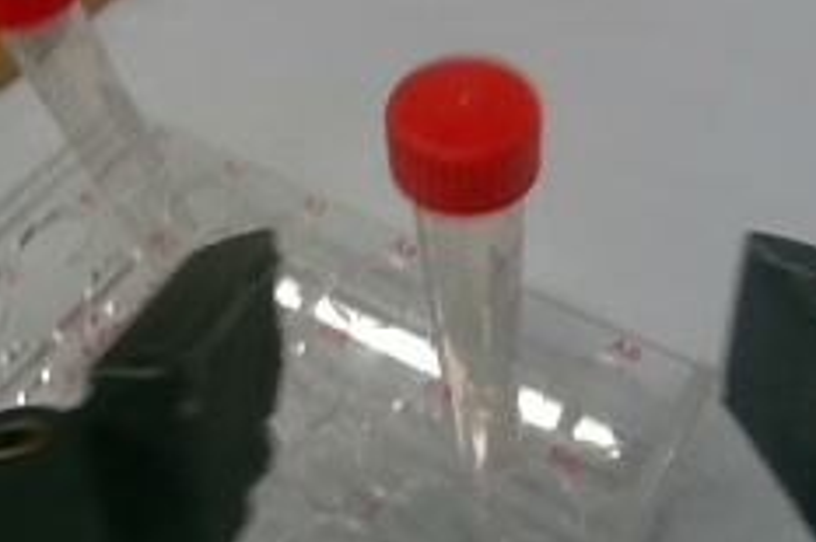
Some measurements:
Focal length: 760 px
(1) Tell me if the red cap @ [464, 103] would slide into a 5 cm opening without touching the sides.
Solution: Yes.
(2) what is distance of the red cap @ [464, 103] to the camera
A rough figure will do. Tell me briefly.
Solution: The range from the camera to the red cap @ [464, 103] is 10 cm.
